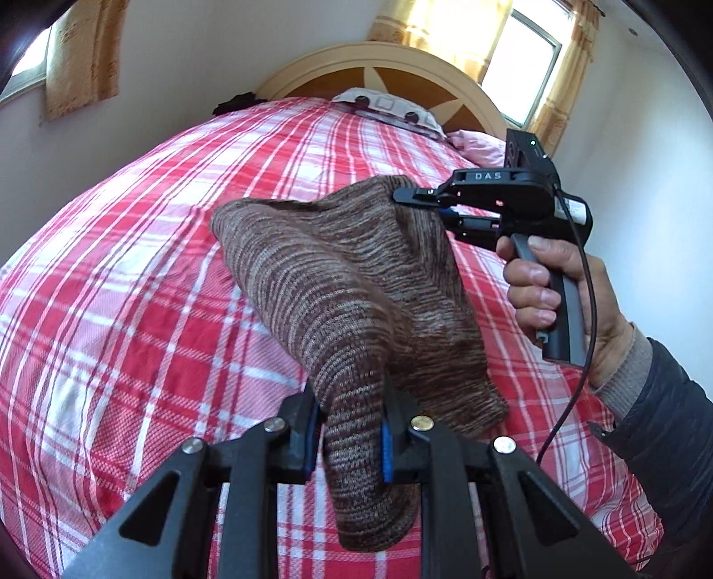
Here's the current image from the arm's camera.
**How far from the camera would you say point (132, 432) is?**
Point (132, 432) is at a depth of 0.121 m.

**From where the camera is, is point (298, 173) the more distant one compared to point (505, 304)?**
yes

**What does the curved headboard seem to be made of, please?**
It appears to be wood.

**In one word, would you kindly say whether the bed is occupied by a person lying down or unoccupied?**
Unoccupied

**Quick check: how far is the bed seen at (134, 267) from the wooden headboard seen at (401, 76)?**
The direct distance between the bed seen at (134, 267) and the wooden headboard seen at (401, 76) works out to 1.724 m.

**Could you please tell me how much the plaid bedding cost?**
Sorry, the photo can't show that.

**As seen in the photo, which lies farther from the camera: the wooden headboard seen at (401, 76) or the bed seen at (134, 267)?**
Of the wooden headboard seen at (401, 76) and the bed seen at (134, 267), the more remote from the camera is the wooden headboard.

